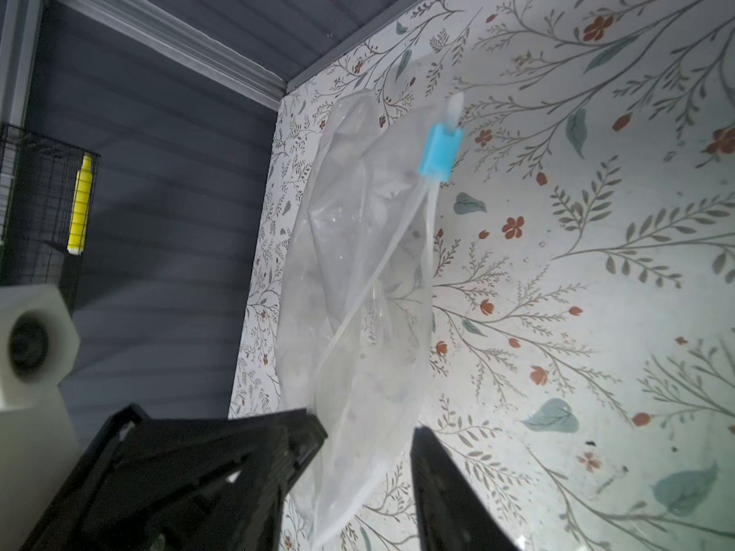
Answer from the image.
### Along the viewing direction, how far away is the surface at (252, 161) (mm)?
650 millimetres

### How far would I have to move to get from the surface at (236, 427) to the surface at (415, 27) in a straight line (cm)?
40.1 centimetres

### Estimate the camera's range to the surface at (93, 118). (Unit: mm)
470 millimetres

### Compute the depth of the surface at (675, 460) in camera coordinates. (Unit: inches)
6.7 inches

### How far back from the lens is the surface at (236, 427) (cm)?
12.8 centimetres

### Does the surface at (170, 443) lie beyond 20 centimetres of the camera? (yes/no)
no

